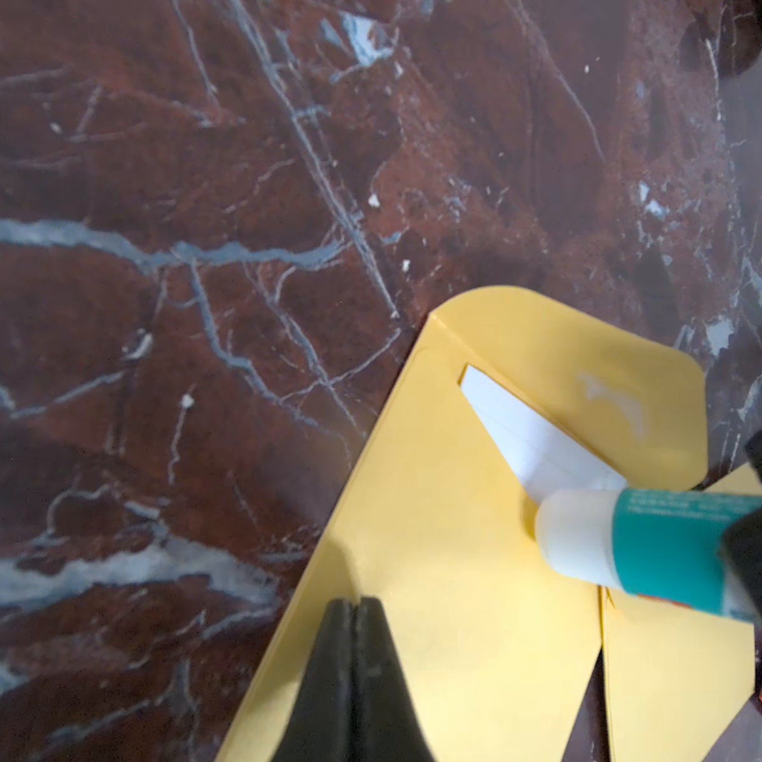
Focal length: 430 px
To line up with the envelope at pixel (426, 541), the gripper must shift right.
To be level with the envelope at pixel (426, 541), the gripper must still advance 1.6 cm.
